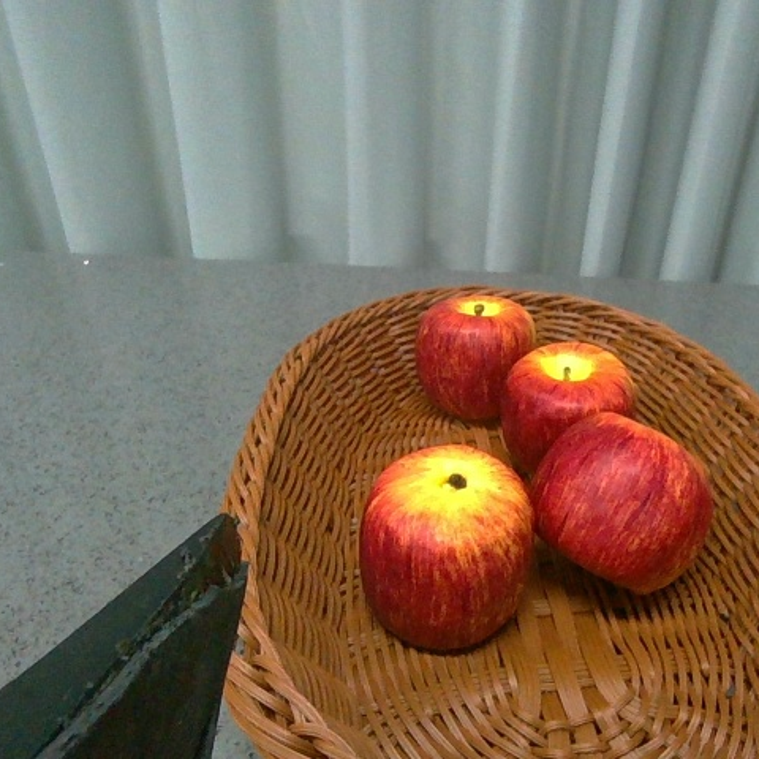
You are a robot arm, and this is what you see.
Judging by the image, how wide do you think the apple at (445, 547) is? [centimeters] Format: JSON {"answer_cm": 6}
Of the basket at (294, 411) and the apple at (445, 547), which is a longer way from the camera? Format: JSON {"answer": "basket"}
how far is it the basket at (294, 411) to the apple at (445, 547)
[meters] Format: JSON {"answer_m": 0.12}
